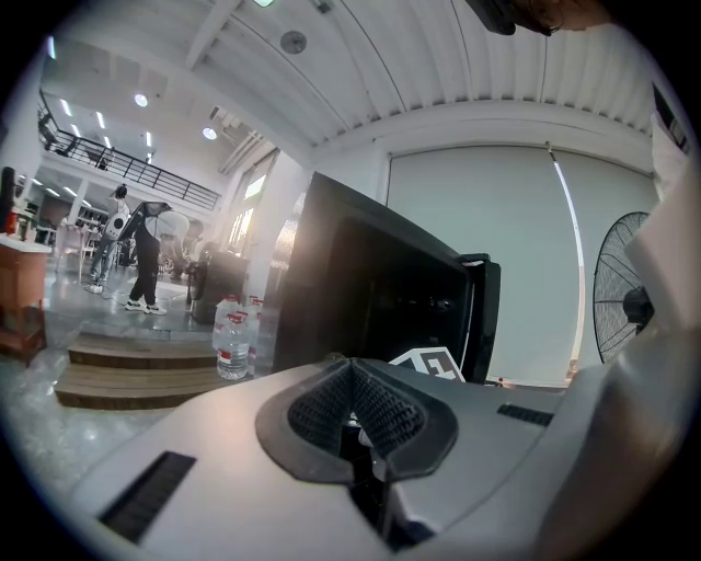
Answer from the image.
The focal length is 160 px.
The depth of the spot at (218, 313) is 1305 mm.
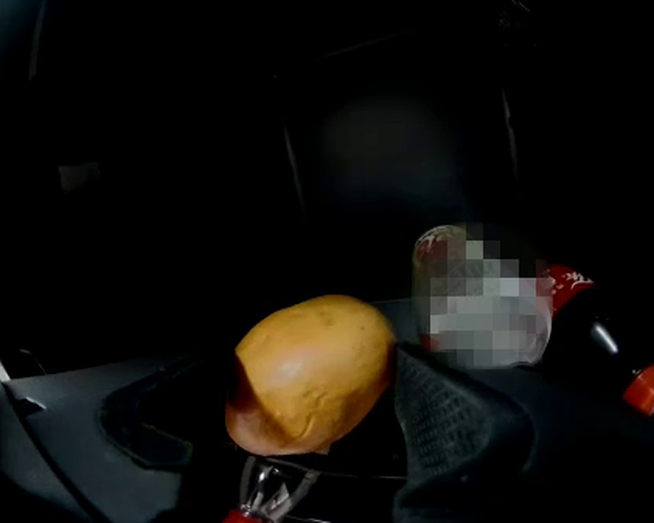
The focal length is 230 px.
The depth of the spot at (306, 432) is 79 mm.
